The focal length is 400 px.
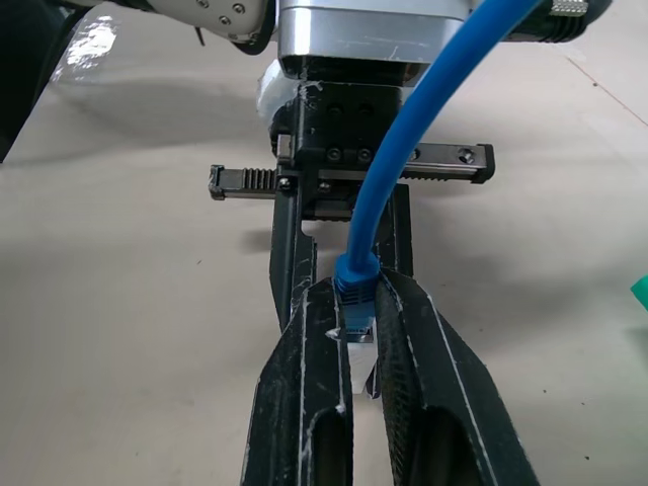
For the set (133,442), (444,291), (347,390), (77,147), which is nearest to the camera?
(347,390)

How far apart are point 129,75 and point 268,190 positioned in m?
0.19

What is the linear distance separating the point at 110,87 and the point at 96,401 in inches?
8.32

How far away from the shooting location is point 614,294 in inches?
6.45

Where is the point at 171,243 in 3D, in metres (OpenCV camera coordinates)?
(-0.065, 0.000, 0.176)

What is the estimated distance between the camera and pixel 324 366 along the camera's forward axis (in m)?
0.06

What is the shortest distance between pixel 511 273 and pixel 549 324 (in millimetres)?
25

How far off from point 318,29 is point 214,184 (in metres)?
0.07

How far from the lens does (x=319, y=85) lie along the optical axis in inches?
4.57

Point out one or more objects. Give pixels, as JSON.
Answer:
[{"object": "blue cable", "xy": [415, 122]}]

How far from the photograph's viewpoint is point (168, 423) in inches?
5.08

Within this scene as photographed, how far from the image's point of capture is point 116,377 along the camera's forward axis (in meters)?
0.14

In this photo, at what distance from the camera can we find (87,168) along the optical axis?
21.0 cm

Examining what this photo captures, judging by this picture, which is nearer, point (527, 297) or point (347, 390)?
point (347, 390)

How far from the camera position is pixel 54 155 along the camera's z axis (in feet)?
0.71

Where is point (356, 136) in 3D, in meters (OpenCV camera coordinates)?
(0.011, -0.031, 0.117)

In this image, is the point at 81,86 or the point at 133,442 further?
the point at 81,86

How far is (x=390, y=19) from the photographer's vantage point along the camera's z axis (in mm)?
97
